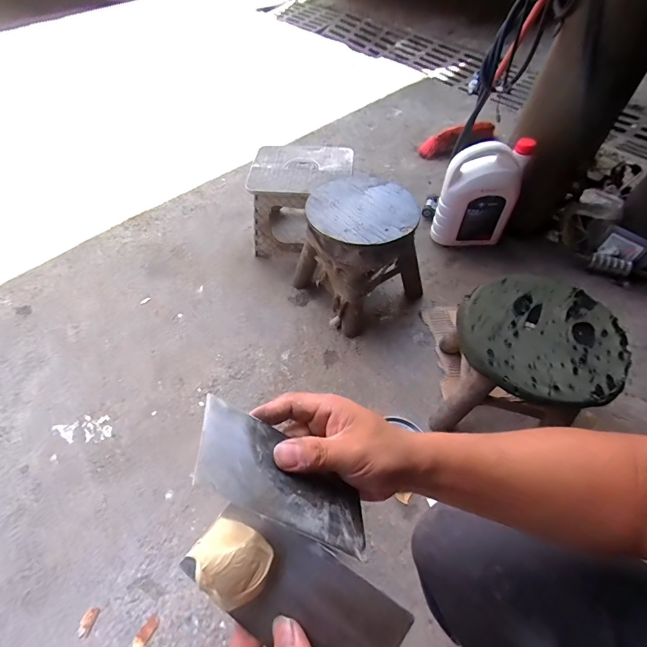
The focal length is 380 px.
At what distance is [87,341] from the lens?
95.9 centimetres

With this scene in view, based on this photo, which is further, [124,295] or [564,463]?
[124,295]

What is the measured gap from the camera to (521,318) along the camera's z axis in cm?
66.0

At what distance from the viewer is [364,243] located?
0.772 metres

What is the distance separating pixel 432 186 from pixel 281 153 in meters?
0.572

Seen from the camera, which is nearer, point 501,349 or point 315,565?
point 315,565

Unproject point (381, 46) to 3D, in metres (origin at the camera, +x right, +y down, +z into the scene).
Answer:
(0.363, -1.744, 2.400)

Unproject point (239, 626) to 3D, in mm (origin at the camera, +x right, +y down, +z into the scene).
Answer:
(-53, 193, 243)

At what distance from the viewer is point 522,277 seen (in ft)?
2.420

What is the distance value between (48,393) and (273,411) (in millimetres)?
844

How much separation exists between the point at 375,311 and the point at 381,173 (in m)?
0.677

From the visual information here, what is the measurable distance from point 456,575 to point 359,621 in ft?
0.826

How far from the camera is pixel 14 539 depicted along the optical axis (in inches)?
27.58

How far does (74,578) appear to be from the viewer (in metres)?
0.661

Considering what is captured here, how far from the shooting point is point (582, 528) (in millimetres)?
305

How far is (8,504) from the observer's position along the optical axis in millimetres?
739

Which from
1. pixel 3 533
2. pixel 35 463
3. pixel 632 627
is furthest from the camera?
pixel 35 463

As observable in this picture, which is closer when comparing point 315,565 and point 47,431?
point 315,565

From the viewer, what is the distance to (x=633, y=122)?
170.3 centimetres

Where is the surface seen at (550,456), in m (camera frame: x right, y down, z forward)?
(0.186, 0.109, 0.312)

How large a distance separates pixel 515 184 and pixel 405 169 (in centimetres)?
52.5

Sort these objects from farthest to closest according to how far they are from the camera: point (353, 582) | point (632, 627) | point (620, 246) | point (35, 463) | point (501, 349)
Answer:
point (620, 246) → point (35, 463) → point (501, 349) → point (632, 627) → point (353, 582)

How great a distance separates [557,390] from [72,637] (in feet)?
2.822
